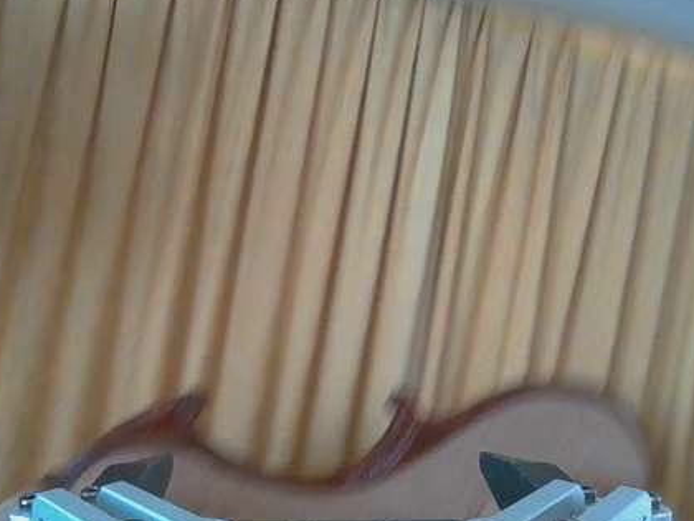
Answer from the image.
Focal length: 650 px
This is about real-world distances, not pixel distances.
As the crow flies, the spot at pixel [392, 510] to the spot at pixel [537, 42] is 5.9 feet.
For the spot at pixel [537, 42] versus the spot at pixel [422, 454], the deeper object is the spot at pixel [537, 42].
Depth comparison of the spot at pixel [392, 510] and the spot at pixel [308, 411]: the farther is the spot at pixel [308, 411].
